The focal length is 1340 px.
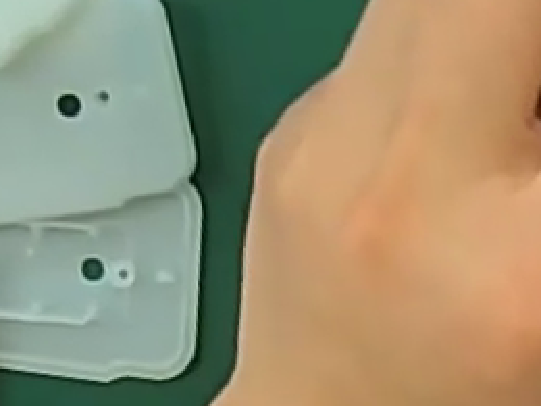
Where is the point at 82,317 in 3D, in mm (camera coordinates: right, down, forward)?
(-40, 24, 285)

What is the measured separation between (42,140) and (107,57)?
0.072 ft

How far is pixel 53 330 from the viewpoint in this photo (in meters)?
0.286

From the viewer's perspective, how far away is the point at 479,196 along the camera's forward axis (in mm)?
175

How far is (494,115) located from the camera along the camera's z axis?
176 millimetres

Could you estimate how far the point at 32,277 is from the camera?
0.931 feet

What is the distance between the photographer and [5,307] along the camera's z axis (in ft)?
0.935

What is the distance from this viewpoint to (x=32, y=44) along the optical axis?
26.4cm

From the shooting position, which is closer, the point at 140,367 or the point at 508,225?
the point at 508,225

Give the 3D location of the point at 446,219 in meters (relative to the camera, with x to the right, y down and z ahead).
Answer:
(0.023, 0.002, 0.176)

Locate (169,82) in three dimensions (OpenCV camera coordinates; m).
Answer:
(-0.020, -0.024, 0.269)

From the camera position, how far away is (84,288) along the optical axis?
0.934 ft

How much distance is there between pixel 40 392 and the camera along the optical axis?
29.0 cm

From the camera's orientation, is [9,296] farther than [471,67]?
Yes

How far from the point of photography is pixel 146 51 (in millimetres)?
267

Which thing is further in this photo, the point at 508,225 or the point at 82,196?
the point at 82,196

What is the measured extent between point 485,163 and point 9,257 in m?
0.138

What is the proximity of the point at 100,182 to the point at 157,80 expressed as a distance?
24 mm

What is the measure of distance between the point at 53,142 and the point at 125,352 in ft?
0.159

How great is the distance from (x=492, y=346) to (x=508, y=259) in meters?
0.012
